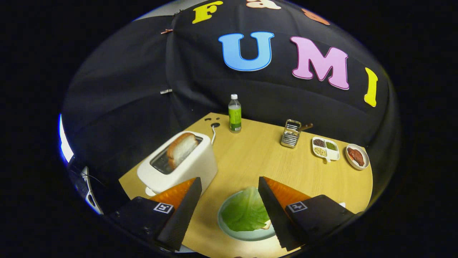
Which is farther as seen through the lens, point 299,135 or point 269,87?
point 269,87

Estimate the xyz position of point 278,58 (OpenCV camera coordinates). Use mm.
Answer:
(247, -475, 476)

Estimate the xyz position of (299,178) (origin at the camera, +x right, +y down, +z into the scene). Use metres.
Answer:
(0.243, 0.184, 0.348)

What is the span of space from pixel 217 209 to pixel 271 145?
387mm

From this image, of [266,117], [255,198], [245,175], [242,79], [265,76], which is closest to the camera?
[255,198]

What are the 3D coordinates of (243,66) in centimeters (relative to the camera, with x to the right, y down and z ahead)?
(6.5, -45.5, 59.0)

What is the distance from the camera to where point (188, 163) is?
0.23m

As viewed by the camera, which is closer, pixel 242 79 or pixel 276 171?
pixel 276 171

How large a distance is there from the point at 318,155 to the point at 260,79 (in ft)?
1.82

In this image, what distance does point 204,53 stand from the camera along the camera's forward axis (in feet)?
2.00

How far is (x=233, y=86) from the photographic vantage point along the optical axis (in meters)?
0.70

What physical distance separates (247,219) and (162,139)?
95.6 centimetres

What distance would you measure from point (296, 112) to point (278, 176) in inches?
18.37

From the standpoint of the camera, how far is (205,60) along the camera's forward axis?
25.53 inches

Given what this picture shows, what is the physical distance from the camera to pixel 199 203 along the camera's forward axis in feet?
0.96

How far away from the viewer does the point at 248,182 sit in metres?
0.36

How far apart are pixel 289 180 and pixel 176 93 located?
3.336 feet

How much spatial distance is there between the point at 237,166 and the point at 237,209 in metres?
0.20

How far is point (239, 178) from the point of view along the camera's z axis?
37.9 cm

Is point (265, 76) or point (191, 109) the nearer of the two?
point (265, 76)

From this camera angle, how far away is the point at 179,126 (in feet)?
3.38

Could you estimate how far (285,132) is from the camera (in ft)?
1.68

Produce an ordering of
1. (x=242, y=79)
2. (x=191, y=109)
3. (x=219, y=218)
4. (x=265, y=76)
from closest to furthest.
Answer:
(x=219, y=218)
(x=265, y=76)
(x=242, y=79)
(x=191, y=109)
